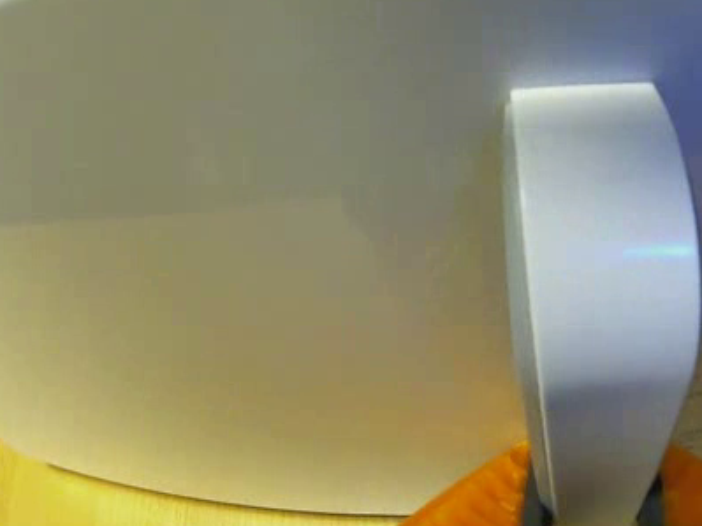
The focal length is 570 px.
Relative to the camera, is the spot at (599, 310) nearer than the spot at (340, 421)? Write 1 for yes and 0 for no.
1
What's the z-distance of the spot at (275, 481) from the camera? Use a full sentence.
The spot at (275, 481) has a depth from the camera of 20.5 cm.
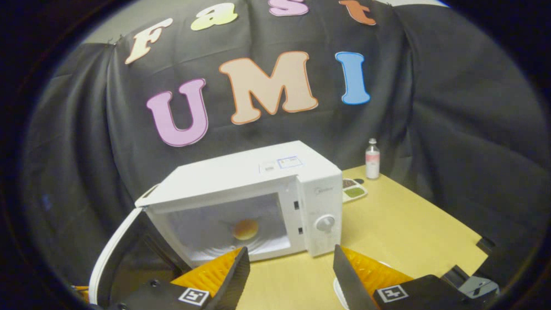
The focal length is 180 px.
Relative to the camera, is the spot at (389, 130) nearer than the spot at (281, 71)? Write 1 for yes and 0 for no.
0
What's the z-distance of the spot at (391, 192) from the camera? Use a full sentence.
The spot at (391, 192) has a depth from the camera of 54.7 cm.
